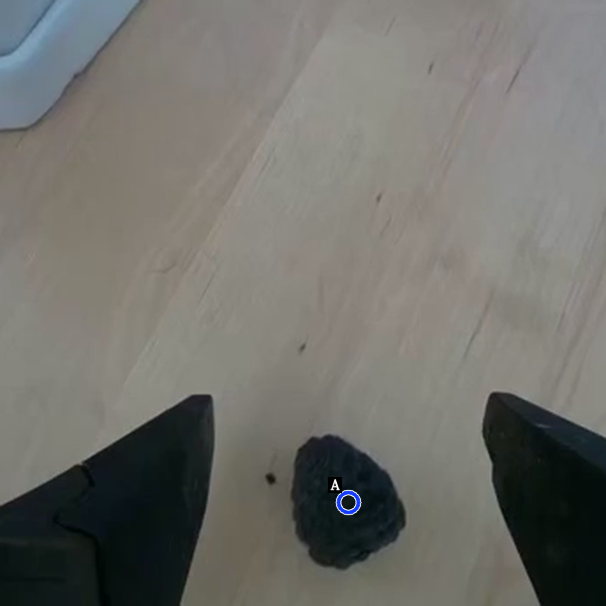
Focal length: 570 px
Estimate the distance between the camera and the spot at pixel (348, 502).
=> Close to 12.3 centimeters.
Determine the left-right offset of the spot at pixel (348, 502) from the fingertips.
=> Best guess: 0.4 centimeters right.
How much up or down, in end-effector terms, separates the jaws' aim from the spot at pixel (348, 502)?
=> Jog 2.3 centimeters down.
